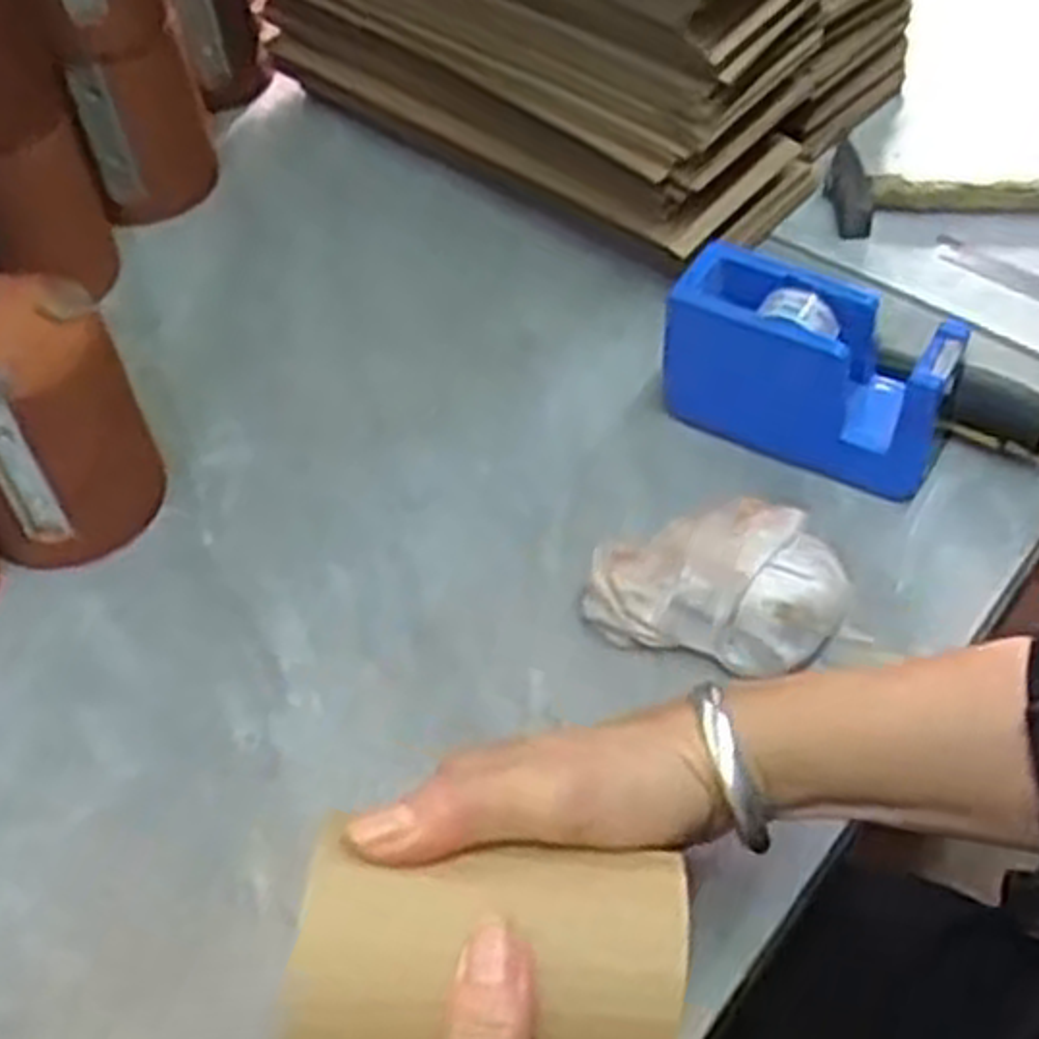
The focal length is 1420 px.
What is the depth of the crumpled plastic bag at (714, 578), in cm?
58.7
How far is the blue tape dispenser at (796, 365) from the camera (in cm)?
64.6
